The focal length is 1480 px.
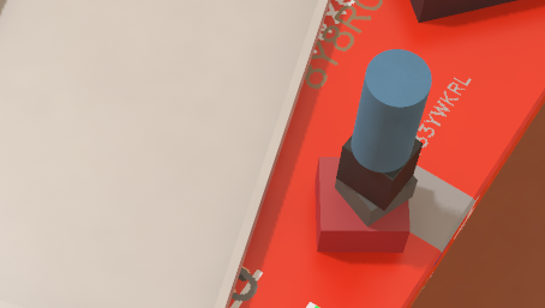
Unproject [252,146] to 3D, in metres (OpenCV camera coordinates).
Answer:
(-0.011, -0.004, 0.825)

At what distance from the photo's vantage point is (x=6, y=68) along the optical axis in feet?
2.754

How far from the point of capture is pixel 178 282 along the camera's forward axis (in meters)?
0.786

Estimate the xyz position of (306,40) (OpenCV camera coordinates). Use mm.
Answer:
(19, -64, 840)

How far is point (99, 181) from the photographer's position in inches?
31.92

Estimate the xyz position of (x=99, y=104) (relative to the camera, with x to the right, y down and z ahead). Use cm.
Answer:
(-9.8, -2.8, 83.2)

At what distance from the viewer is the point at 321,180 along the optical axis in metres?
0.788

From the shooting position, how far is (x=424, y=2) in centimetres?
85.0

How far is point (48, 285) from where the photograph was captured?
0.782 m

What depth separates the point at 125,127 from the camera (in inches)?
32.53

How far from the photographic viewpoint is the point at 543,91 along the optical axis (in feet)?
2.798

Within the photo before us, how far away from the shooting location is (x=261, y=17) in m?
0.862
